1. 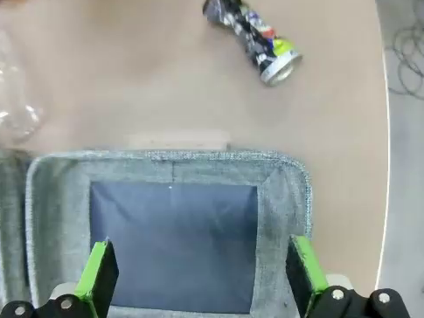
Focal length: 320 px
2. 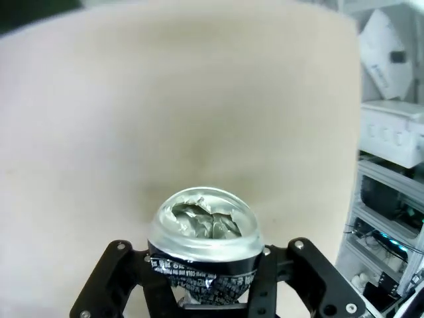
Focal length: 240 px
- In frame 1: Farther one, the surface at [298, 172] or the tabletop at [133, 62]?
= tabletop at [133, 62]
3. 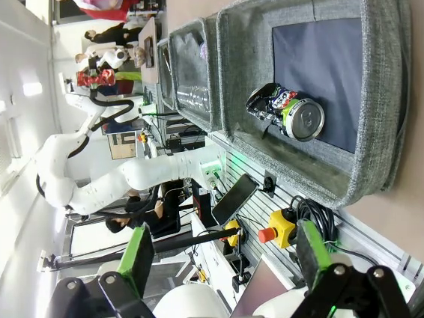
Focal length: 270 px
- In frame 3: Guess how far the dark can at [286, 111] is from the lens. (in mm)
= 338
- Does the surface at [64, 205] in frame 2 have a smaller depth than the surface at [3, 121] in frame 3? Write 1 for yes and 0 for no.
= 1
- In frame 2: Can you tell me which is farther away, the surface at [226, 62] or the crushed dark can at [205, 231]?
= surface at [226, 62]
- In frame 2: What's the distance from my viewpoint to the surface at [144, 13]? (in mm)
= 135
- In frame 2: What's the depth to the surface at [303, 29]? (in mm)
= 164
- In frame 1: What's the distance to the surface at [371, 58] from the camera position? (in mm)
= 375
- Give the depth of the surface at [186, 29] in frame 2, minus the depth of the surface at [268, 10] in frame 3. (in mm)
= -236
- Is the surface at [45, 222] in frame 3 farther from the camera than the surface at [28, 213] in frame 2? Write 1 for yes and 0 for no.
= 1
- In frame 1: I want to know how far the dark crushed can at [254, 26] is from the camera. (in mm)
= 343
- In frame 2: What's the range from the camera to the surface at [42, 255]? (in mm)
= 171
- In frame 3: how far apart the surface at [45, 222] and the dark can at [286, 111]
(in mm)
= 3981
